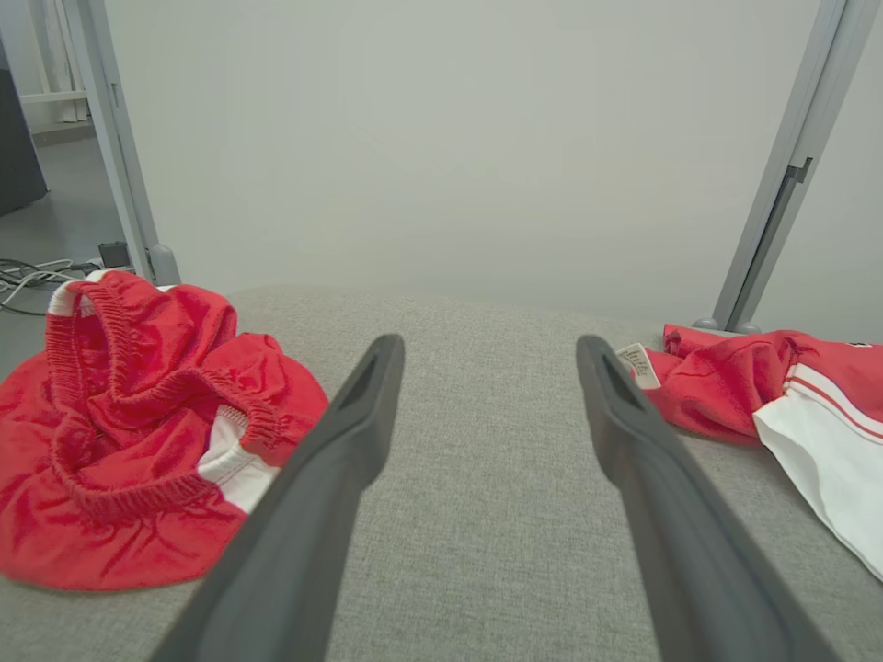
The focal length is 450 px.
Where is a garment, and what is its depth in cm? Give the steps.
Pixel: (121, 451)
Edges: (23, 580), (226, 301)
Size in pixels = sqrt((226 - 23)^2 + (580 - 301)^2) = 345 px
True size ≈ 17.4 cm
Distance from the camera = focal length * true size / size in pixels = 450 * 17.4 / 345 = 22.7 cm
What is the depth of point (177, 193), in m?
0.76
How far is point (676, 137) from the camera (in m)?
0.62
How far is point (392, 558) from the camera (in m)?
0.21
